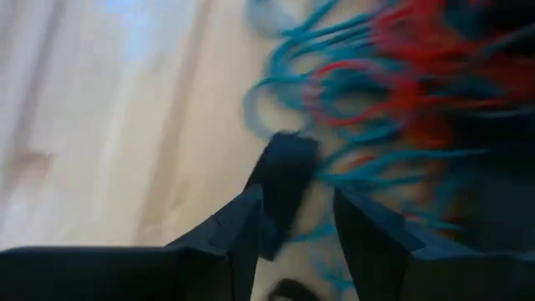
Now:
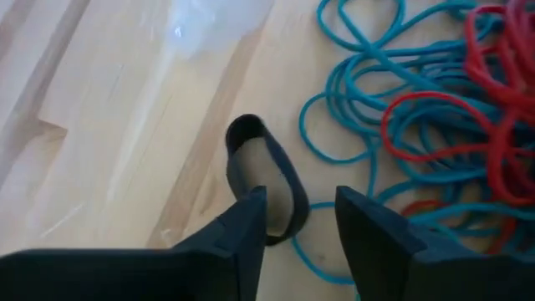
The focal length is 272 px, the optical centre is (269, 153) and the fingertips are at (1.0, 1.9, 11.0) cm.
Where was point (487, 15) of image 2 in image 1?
out of view
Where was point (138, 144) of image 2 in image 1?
[114, 153]
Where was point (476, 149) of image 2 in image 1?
[395, 105]
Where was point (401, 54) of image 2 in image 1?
[326, 33]
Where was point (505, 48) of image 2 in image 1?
[415, 10]
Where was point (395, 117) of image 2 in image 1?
[326, 89]
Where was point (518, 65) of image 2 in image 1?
[428, 22]
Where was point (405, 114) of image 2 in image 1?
[334, 85]
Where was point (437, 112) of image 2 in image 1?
[359, 78]
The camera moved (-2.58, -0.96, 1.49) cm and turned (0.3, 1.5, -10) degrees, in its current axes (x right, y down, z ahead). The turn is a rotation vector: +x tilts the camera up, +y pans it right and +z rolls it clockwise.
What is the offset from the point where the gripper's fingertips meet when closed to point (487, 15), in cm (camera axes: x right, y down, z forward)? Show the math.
In image 1: out of view, so can't triangulate
Depth by eye: about 11.8 cm
Right of the camera: about 9.6 cm
Down from the camera: about -6.1 cm
Offset = (right, down, depth) - fingertips = (9.6, -6.1, 11.8) - (1.0, 1.9, 11.0) = (8.6, -8.0, 0.8) cm
Would closing now pinch that exact spot? no
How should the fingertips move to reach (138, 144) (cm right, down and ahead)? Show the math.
In image 1: (114, 153)
Lens distortion: small
Corrected for the turn = (114, 153) rotated by (-0.3, -1.5, 10) degrees = (107, 126)
Shift in x = 107 - 138 = -31 px
Pixels from centre = 107 - 269 = -162 px
Depth = (focal length * move right - pixels from centre * move ahead) / shift = (272 * (-2.58) - (-162) * 1.49) / (-31) = (-701.76 - (-241.38)) / (-31) = -460.38 / (-31) = 14.9 cm
Right of the camera = (x - centre x) * depth / focal length = (138 - 269) * 14.9 / 272 = -7.2 cm
Down from the camera = (y - centre y) * depth / focal length = (144 - 153) * 14.9 / 272 = -0.5 cm
Offset = (right, down, depth) - fingertips = (-7.2, -0.5, 14.9) - (1.0, 1.9, 11.0) = (-8.2, -2.4, 3.9) cm
Would closing now pinch that exact spot? no
